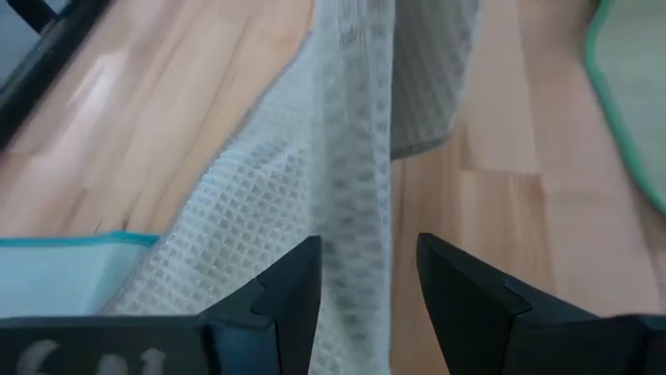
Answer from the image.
Increasing the gripper's distance from the light blue towel seen at (63, 274) requires a lateral move to the right.
If the robot picked up the light blue towel seen at (63, 274), it would carry it to the cloth seen at (357, 107) by moving it to the right in the frame.
Toward the light blue towel seen at (63, 274), the cloth seen at (357, 107) must move in the image in this vertical direction: down.
Distance to the camera of the cloth seen at (357, 107), compared with the light blue towel seen at (63, 274): closer.
